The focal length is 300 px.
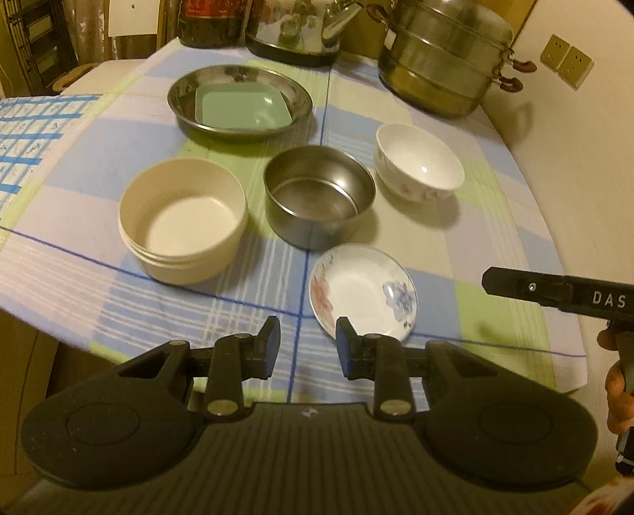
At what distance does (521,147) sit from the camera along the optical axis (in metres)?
0.544

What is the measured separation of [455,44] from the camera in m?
0.403

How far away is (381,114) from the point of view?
49.2cm

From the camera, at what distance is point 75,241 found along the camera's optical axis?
236 millimetres

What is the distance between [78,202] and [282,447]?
1.141ft

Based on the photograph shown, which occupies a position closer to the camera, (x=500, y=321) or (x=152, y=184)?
(x=152, y=184)

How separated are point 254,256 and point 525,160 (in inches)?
25.42

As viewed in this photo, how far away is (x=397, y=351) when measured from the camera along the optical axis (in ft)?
0.299

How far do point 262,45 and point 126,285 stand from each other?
55.0cm

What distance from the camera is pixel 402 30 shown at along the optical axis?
1.460ft

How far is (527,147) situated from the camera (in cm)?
52.3

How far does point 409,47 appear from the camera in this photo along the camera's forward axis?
0.456 meters

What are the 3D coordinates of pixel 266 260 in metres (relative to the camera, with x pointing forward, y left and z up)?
(0.282, 0.042, -0.009)

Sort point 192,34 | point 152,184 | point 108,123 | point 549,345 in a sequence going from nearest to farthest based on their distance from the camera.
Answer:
point 152,184 < point 549,345 < point 108,123 < point 192,34

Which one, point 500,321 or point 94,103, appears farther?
point 94,103

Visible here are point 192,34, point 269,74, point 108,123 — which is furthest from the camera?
point 192,34

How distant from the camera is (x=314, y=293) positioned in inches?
9.91

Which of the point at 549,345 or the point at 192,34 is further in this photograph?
the point at 192,34

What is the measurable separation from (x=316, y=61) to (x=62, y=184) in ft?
1.756

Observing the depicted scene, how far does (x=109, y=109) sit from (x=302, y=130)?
0.318 meters

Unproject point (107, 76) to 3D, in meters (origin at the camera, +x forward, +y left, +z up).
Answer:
(0.952, 0.947, 0.820)

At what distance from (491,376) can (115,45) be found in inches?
85.81

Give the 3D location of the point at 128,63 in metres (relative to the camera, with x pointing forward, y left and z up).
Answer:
(1.049, 0.907, 0.943)
